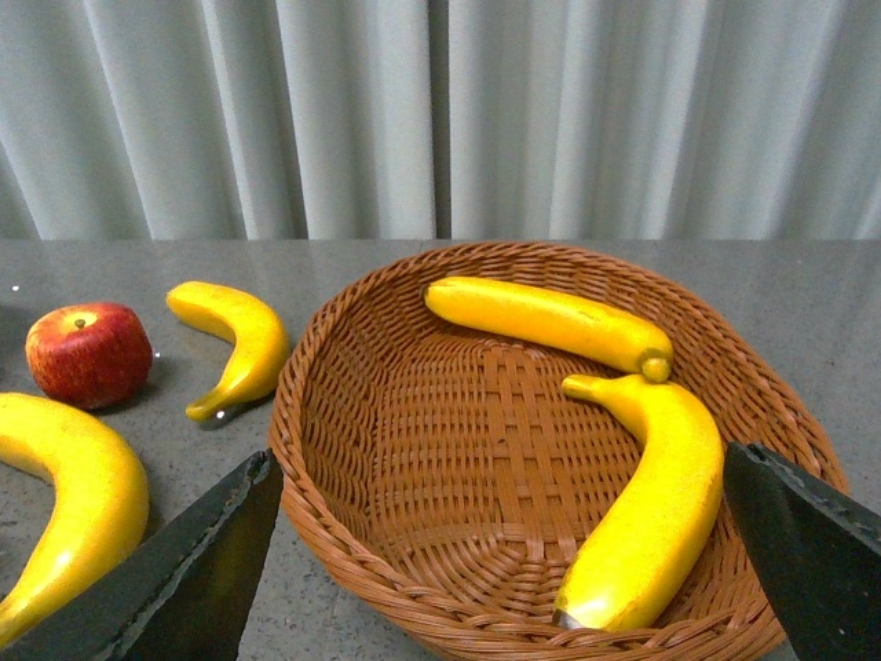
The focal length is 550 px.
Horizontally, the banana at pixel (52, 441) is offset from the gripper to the left.
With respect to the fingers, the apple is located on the left.
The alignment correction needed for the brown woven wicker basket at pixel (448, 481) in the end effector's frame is 0 cm to the left and 15 cm down.
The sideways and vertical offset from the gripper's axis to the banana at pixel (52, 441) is 22 cm to the left and 12 cm down.
